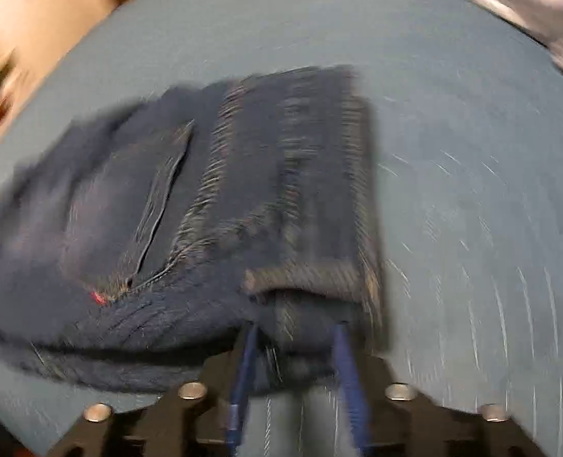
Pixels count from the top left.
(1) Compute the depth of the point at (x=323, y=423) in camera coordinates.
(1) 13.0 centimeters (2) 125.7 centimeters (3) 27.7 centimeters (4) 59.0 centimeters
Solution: 1
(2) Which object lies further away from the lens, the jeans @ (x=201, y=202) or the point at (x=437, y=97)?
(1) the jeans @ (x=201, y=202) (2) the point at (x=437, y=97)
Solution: 2
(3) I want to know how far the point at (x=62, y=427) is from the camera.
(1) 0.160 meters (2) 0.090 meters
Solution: 1
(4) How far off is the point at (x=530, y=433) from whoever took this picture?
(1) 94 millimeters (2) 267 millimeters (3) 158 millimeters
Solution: 1
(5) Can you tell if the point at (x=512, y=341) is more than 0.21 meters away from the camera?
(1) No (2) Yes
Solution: 1
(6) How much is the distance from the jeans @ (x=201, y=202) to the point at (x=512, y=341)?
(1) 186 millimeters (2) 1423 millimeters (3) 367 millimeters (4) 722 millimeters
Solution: 1
